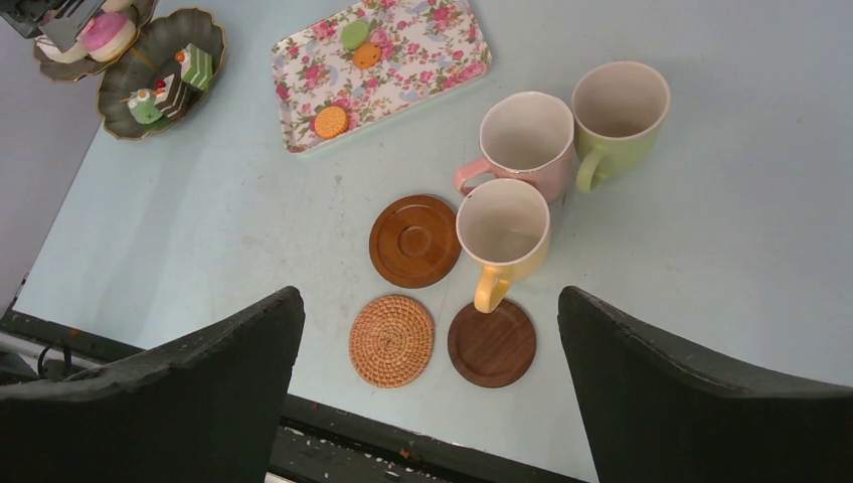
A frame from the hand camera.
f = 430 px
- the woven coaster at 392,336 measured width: 10 centimeters.
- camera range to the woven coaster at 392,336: 47 centimeters.
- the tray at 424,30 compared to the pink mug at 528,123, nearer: The pink mug.
